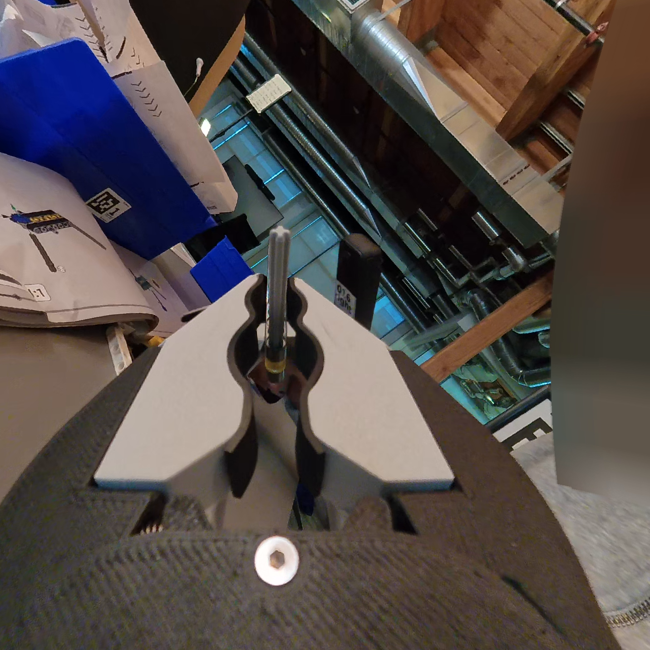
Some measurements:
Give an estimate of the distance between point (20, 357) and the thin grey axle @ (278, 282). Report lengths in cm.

About 11.7 cm

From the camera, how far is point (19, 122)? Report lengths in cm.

About 20.6 cm

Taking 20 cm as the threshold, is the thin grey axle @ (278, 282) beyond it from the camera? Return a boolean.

False

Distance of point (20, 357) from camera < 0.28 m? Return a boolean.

True

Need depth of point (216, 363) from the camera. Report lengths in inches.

About 3.4 in

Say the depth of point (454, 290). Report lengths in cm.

About 504.8 cm

